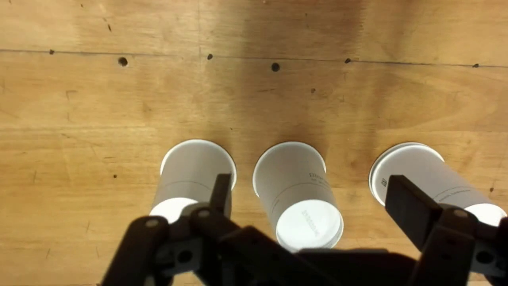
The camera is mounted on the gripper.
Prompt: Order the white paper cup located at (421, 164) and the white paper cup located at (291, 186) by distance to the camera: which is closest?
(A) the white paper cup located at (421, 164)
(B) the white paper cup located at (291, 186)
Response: B

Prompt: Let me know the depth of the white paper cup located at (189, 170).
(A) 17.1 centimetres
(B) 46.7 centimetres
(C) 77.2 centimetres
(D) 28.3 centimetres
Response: D

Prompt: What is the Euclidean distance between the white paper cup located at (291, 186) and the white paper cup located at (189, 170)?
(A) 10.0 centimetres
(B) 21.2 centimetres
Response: A

